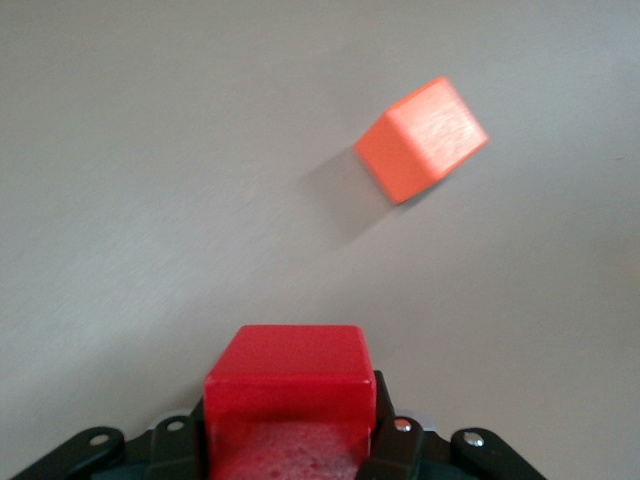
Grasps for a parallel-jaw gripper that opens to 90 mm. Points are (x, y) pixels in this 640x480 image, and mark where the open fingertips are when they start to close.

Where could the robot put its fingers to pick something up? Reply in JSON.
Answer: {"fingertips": [[380, 105], [432, 199]]}

